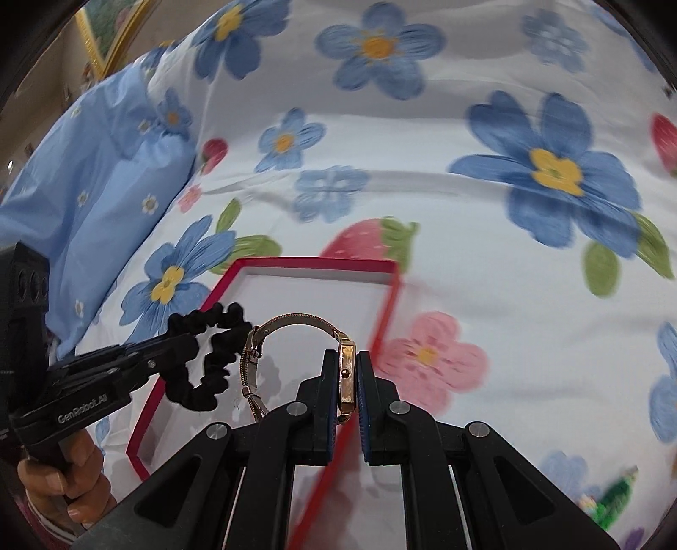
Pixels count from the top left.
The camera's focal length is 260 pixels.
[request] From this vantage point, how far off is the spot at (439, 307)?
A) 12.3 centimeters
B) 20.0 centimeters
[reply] B)
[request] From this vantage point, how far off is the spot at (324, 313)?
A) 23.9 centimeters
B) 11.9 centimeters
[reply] A)
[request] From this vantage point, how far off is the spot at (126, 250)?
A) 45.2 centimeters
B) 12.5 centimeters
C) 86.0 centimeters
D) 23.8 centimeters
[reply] A)
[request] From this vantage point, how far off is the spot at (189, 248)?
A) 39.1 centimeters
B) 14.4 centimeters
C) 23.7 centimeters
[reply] A)
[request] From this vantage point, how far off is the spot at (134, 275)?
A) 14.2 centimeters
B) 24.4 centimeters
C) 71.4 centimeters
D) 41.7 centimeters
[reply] D)
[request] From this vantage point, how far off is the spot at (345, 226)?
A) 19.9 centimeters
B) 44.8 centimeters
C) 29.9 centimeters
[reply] C)
